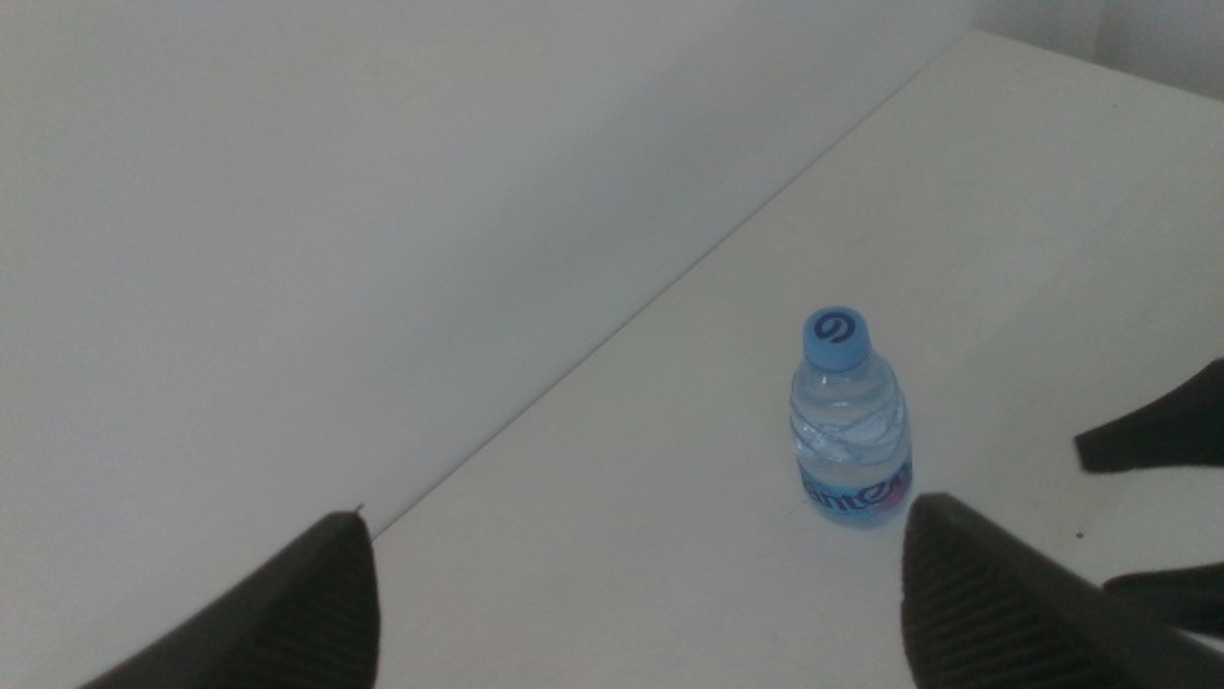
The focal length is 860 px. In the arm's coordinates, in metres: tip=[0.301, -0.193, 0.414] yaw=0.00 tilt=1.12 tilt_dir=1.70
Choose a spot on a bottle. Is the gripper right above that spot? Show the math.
Bottle: pixel (852, 422)
Going straight down, the gripper lands: below the picture
Error right in the picture ≈ 0.046 m
Error up in the picture ≈ 0.200 m
Picture right, in the arm's axes = (cos(yaw), sin(yaw)) = (cos(0.00), sin(0.00)) = (1.000, 0.000)
Picture up, in the arm's axes = (-sin(yaw), cos(yaw)) = (0.000, 1.000)
Move = error right * picture right + error up * picture up = 0.046 * (1.000, 0.000) + 0.200 * (0.000, 1.000) = (0.046, 0.200) m
Target = tip + move = (0.301, -0.193) + (0.046, 0.200) = (0.347, 0.007) m
Length of the move = sqrt(0.046^2 + 0.200^2) = 0.205 m
Lined up (within 0.02 m)? 0.205 >= 0.02, so no
